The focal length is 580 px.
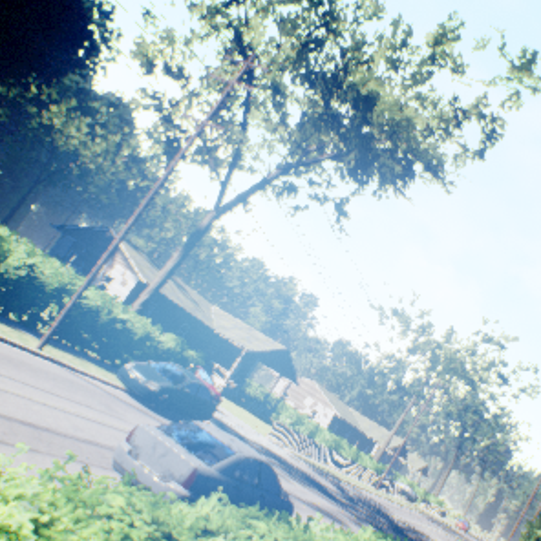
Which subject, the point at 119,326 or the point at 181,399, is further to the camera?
the point at 119,326

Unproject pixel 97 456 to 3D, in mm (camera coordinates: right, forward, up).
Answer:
(-3286, 11667, -3627)

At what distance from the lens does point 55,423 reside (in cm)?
1220

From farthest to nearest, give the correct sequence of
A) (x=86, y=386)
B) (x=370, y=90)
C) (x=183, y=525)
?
(x=370, y=90)
(x=86, y=386)
(x=183, y=525)

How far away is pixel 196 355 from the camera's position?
3019 centimetres

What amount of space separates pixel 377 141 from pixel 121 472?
21221 mm

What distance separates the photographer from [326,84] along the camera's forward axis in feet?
87.3

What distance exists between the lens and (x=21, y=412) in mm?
11562

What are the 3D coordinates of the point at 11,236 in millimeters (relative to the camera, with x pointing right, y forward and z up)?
(-16340, 40256, 2052)

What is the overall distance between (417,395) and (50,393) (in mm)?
52252

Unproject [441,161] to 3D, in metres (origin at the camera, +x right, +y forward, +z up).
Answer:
(9.29, 30.94, 5.82)

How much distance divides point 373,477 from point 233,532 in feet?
185

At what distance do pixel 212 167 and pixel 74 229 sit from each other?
26355 millimetres

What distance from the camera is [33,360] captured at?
17155mm

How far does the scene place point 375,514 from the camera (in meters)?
32.0

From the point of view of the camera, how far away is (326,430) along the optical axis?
6200cm

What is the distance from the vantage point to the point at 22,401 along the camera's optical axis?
12381 millimetres

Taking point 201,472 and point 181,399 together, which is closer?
point 201,472

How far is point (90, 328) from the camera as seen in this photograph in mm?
24076

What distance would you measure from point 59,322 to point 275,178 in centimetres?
1419

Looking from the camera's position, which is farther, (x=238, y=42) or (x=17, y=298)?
(x=238, y=42)

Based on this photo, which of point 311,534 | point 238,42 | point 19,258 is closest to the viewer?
point 311,534

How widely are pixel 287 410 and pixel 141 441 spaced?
188 feet
